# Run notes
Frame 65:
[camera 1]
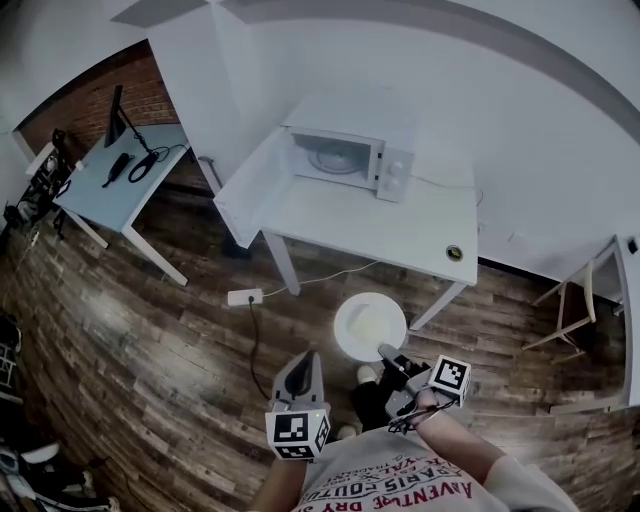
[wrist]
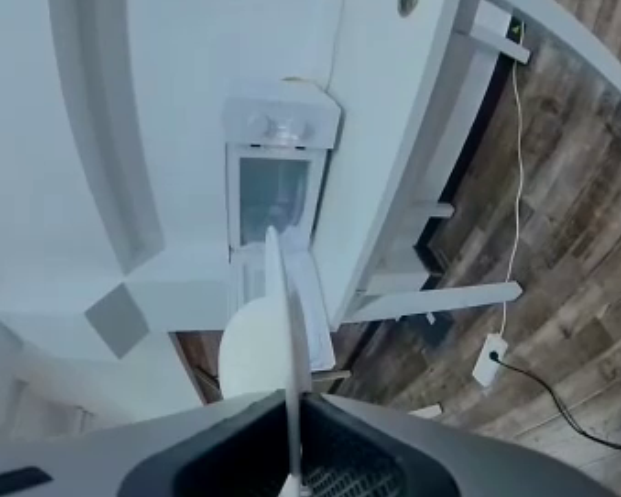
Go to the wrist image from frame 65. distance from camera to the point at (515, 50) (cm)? 72.6 cm
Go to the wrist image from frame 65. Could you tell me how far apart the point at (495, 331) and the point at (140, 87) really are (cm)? 153.8 cm
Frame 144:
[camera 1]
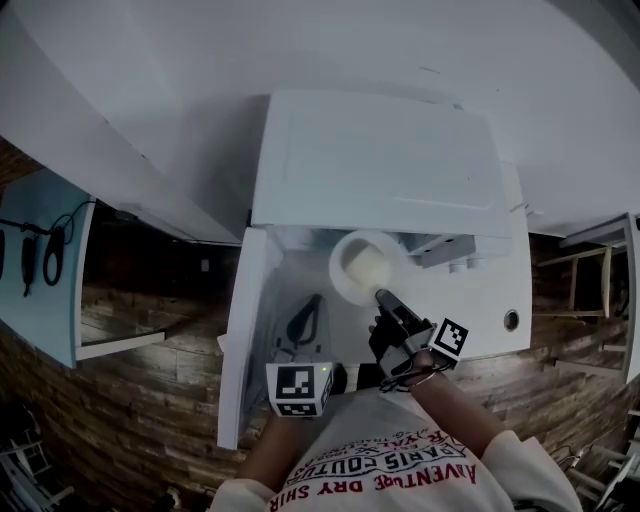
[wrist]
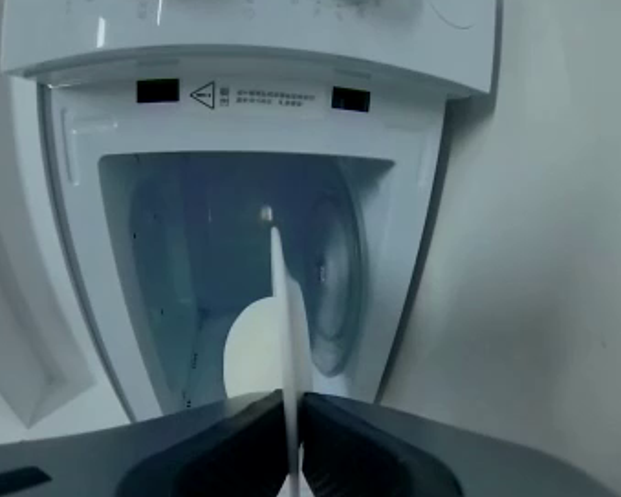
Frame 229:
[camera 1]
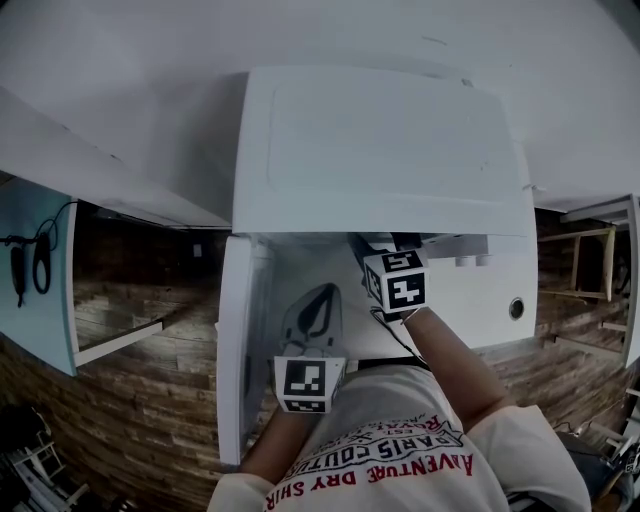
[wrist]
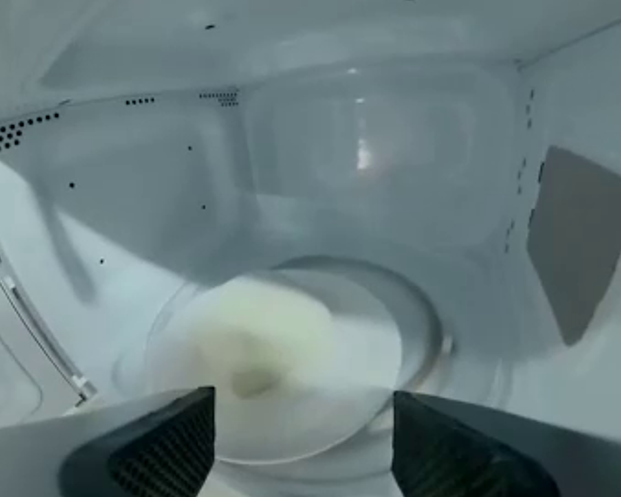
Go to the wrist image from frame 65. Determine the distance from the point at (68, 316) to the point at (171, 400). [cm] 160.8 cm
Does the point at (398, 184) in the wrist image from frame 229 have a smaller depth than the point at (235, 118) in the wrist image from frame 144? nope
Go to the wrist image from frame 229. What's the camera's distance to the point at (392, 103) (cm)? 22.4 cm
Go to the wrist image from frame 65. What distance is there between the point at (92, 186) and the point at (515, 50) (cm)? 150.4 cm
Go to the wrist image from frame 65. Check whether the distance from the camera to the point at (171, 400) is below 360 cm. yep
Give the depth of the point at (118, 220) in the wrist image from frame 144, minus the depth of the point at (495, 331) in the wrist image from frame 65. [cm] -83.5 cm
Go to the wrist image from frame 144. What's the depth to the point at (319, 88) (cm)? 12.9 cm
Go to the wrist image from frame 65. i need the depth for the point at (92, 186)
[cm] 73.5 cm
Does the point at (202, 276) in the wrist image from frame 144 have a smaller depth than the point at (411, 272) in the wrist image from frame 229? nope
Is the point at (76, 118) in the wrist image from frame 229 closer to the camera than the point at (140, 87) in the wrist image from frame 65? yep
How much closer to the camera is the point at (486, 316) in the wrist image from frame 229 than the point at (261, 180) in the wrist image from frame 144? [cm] 20.8 cm
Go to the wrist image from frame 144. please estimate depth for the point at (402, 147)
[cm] 16.1 cm
